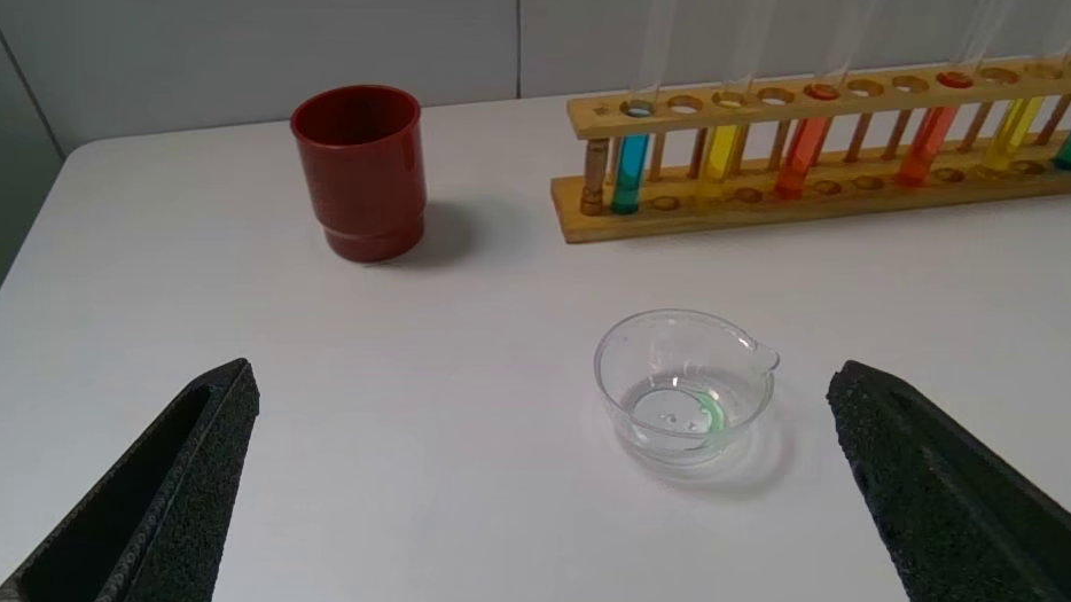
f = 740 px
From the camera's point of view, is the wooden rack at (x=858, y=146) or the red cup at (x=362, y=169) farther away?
The wooden rack.
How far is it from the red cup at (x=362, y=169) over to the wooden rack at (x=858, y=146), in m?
About 0.346 m.
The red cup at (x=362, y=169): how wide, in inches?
Just about 2.9 in.
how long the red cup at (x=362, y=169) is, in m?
Maybe 0.115 m.
